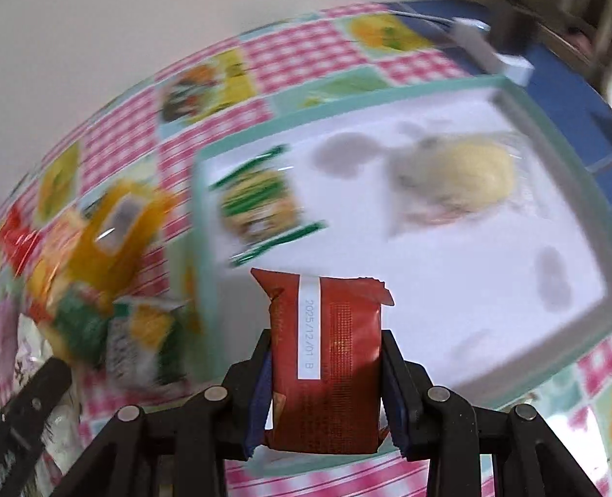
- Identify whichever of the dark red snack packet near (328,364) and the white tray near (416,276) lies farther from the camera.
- The white tray
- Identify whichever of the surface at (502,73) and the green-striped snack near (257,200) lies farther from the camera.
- The surface at (502,73)
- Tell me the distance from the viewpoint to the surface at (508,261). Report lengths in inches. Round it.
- About 7 inches
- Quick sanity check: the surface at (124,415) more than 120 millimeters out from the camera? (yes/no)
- No
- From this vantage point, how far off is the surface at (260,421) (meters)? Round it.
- About 0.08 meters
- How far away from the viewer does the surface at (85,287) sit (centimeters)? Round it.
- About 20 centimeters
